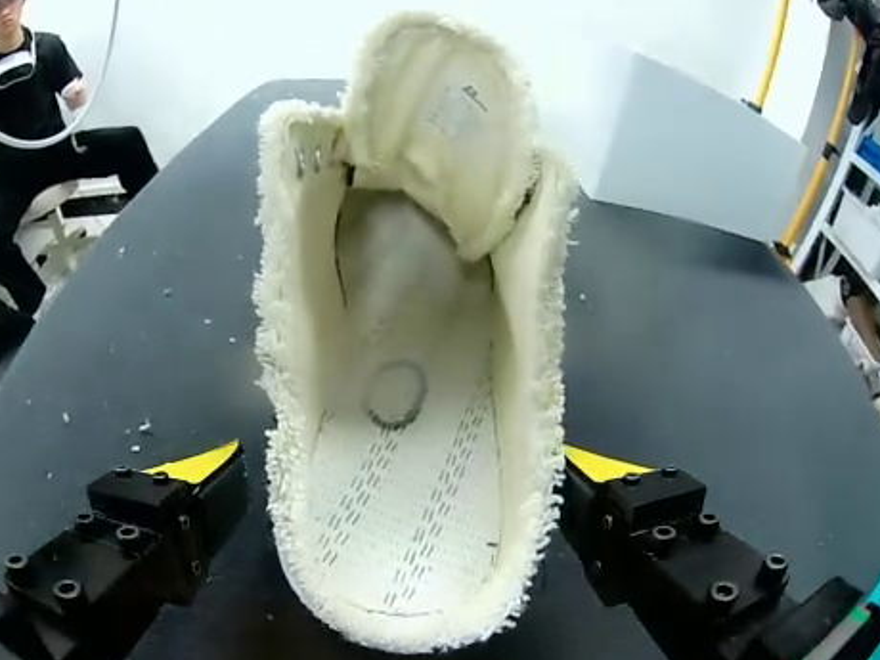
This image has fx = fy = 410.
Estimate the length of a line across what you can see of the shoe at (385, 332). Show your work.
Physical size ≈ 7.4 cm
Edge pixels: (257, 329), (562, 337)
Size in pixels = √((562 − 257)² + (337 − 329)²) = 305 px
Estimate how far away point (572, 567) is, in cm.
11.0
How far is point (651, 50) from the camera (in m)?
1.049
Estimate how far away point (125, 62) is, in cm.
113.4
